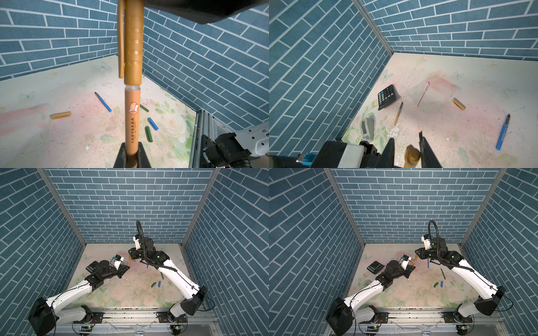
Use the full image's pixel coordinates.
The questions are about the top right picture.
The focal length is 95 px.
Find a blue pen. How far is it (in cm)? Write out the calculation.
Location: (502, 133)
Endpoints: (497, 150), (509, 113)
Size in the image = sqrt((509 - 497)**2 + (150 - 113)**2) = 39 px
True size ~ 12.6 cm
Depth = focal length * true size / size in the image = 95 * 12.6 / 39 = 30.7 cm
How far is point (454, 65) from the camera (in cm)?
51.2
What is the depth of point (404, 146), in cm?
43.0
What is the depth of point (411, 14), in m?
0.47
